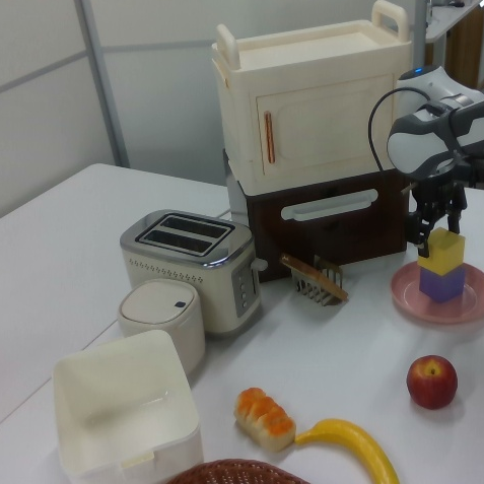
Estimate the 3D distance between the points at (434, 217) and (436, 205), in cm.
2.3
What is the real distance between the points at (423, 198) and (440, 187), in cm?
3.7
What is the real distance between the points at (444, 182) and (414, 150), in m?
0.20
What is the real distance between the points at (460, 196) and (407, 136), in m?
0.30
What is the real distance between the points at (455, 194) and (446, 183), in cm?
8.6
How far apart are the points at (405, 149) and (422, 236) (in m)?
0.26
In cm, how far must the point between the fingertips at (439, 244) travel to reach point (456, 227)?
4.6
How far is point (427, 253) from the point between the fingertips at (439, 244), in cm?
5.1
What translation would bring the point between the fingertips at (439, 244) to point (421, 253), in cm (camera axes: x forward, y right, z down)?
-3.5, -4.4, 1.7
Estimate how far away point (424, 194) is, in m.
1.11
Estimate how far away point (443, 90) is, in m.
0.98
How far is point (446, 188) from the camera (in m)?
1.10
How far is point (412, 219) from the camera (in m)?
1.12
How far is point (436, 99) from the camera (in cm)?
99.3
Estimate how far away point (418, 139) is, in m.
0.91
